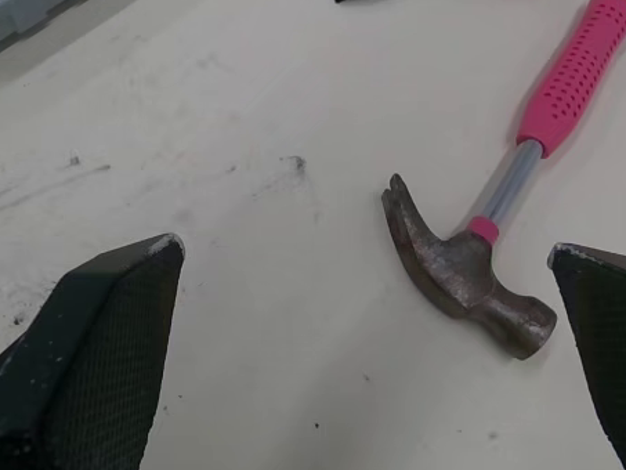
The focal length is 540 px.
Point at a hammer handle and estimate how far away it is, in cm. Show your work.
Location: (560, 100)
Edge pixels: (557, 61), (598, 85)
Size in pixels = √((598 - 557)² + (85 - 61)²) = 48 px
Actual size ≈ 1.9 cm
Depth = focal length × actual size / size in pixels = 540 × 1.9 / 48 = 21.4 cm
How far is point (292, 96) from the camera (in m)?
0.212
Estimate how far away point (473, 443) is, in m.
0.168
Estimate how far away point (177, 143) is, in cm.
19.7
